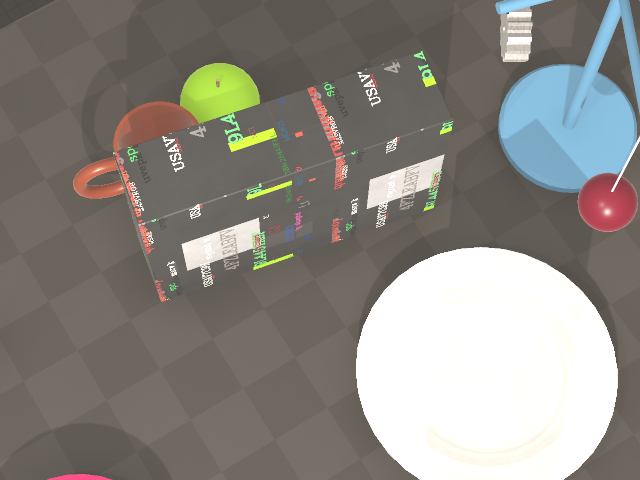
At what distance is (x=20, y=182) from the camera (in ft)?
3.67

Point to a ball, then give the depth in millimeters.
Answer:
[607, 202], 974 millimeters

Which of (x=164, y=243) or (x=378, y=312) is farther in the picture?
(x=378, y=312)

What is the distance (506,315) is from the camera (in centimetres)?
108.0

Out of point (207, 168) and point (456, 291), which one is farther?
point (456, 291)

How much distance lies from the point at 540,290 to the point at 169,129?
0.31 meters

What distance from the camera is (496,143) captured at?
1136mm

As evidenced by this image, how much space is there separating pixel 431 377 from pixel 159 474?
21.2 cm

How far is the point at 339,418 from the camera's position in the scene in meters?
1.05

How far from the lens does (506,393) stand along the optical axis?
105.9cm

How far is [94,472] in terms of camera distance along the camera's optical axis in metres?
1.04

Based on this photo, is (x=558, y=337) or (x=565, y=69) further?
(x=565, y=69)

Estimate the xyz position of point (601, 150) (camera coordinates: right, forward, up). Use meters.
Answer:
(0.221, 1.119, 0.070)

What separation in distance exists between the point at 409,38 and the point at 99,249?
306 mm

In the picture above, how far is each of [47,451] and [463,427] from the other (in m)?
0.30

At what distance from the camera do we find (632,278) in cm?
109.6

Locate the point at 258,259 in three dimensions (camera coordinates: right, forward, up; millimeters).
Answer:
(-46, 1077, -15)

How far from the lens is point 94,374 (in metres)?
1.06

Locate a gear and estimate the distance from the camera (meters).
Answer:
(516, 35), 0.912 meters
